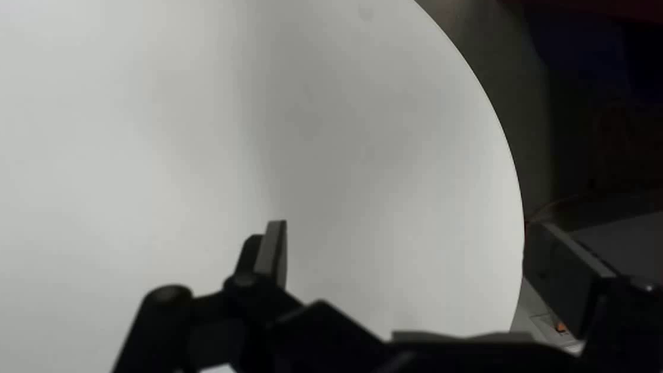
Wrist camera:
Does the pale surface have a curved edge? Yes, it curves
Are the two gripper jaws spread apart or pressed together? Spread apart
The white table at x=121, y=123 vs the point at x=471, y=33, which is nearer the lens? The white table at x=121, y=123
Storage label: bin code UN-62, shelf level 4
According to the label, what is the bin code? UN-62
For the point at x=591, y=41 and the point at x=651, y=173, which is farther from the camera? The point at x=651, y=173
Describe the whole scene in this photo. A black gripper reaches in from the bottom of the view, with its jaws over a smooth, pale surface that has a curved edge. Nothing is clearly resting on the surface. The area beyond the edge on the right is dark and hard to make out.
